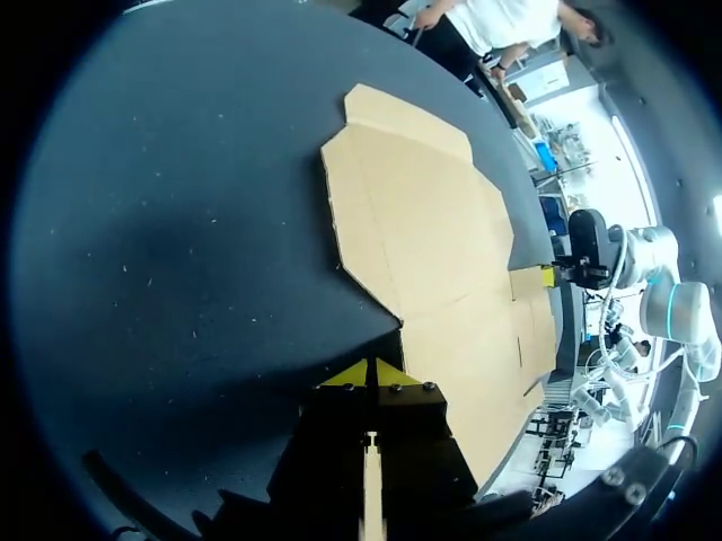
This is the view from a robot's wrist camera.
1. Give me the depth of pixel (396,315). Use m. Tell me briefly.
From where the picture was taken, pixel (396,315) is about 0.137 m away.
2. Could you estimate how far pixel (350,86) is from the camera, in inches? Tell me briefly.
In this image, the depth of pixel (350,86) is roughly 5.9 in.
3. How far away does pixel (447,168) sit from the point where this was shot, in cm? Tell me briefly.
Pixel (447,168) is at a depth of 21.0 cm.
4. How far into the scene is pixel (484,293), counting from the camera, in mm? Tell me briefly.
From the lens, pixel (484,293) is about 210 mm away.
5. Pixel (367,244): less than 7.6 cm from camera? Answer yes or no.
no
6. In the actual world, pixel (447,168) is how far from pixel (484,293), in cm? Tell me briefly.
The distance of pixel (447,168) from pixel (484,293) is about 12.8 cm.
